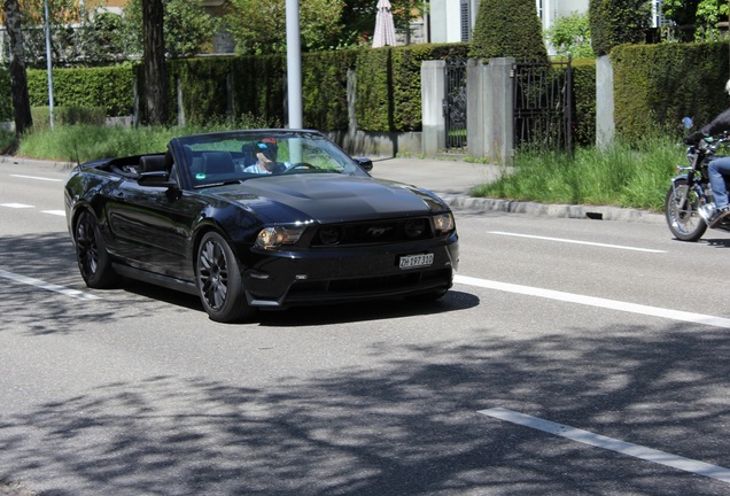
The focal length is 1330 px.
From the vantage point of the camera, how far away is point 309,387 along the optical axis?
766 centimetres

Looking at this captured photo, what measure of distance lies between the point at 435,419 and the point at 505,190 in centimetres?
1430

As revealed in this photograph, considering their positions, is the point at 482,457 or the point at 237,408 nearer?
the point at 482,457

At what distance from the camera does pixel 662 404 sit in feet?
22.6

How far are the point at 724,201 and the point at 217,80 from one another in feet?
88.9

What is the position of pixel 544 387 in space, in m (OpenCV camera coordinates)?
(1.00, 0.77, 7.42)

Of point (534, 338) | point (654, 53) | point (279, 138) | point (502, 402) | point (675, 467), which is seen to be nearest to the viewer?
point (675, 467)

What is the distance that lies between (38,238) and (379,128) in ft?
53.4

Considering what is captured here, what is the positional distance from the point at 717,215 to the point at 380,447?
895 centimetres

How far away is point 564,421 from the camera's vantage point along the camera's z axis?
6.59m

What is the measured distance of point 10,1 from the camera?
4012 centimetres

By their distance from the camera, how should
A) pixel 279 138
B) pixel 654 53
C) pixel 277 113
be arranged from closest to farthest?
1. pixel 279 138
2. pixel 654 53
3. pixel 277 113

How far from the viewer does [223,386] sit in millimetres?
7789

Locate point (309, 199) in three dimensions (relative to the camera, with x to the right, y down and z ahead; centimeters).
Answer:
(-41, -36, 972)

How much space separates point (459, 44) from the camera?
31.2m

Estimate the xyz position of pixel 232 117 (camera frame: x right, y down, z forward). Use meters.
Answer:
(-3.56, -3.50, 35.88)

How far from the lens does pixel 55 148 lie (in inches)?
1446

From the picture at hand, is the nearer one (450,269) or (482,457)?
(482,457)

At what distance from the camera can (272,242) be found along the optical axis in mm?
9375

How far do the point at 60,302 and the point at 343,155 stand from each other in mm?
2728

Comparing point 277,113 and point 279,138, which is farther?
point 277,113

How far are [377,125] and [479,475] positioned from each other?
88.0ft

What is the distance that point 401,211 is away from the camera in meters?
9.67
